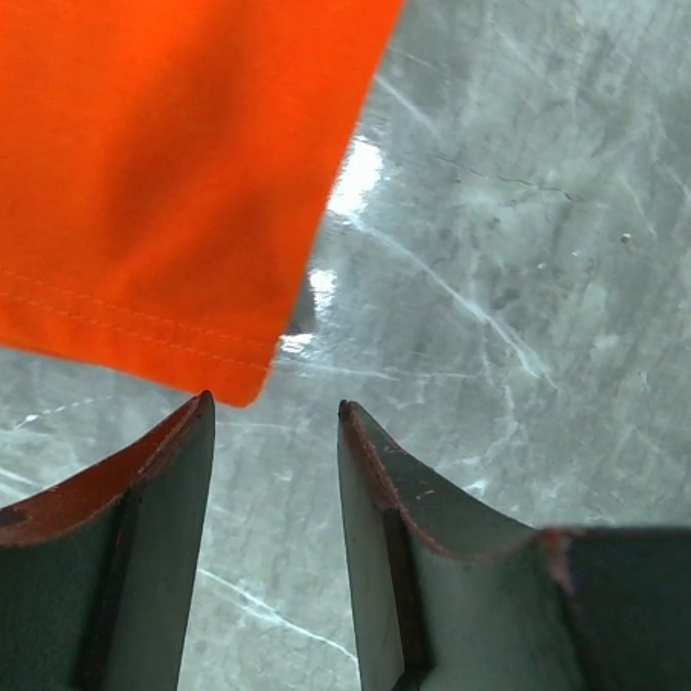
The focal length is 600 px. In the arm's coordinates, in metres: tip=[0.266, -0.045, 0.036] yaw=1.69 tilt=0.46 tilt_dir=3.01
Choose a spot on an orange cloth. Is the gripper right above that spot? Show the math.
Orange cloth: pixel (72, 165)
Going straight down, the gripper lands at: (267, 362)
Error right in the picture: about -0.046 m
Error up in the picture: about 0.058 m
Picture right, in the arm's axes = (cos(yaw), sin(yaw)) = (cos(1.69), sin(1.69)) = (-0.119, 0.993)
Picture up, in the arm's axes = (-sin(yaw), cos(yaw)) = (-0.993, -0.119)
Move = error right * picture right + error up * picture up = -0.046 * (-0.119, 0.993) + 0.058 * (-0.993, -0.119) = (-0.052, -0.053) m
New position = tip + move = (0.266, -0.045) + (-0.052, -0.053) = (0.214, -0.098) m
Length of the move = sqrt((-0.052)^2 + (-0.053)^2) = 0.074 m
Lined up (within 0.02 m)? 0.074 >= 0.02, so no
